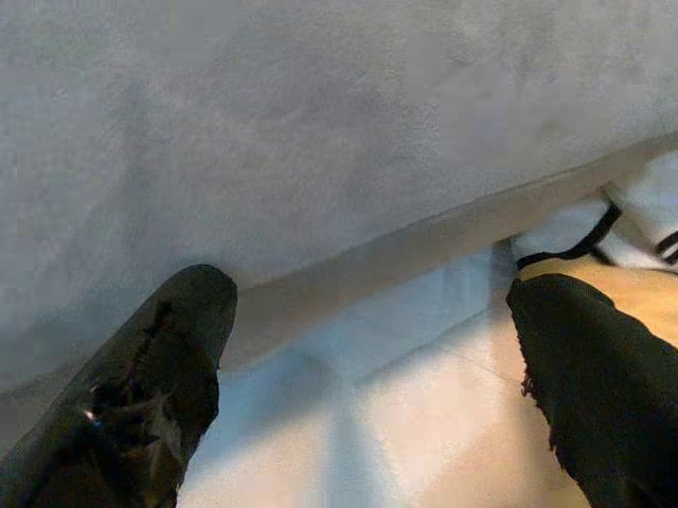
Judging by eye, the point at (539, 302) is 3.7 inches from the camera.
Seen from the camera, the point at (461, 84) lies at a depth of 5.4 inches.
In the real scene, the pillow at (319, 127) and the point at (539, 302) are separated by 2.7 inches, point to point.
In the comparison between the pillow at (319, 127) and the point at (41, 30), the closer to the camera is the point at (41, 30).
Between the point at (551, 144) and the point at (69, 241), the one more in the foreground is the point at (69, 241).
The direct distance between the point at (167, 156) and the point at (213, 95) works out to 0.7 inches.
The point at (167, 156) sits 3.7 inches from the camera.
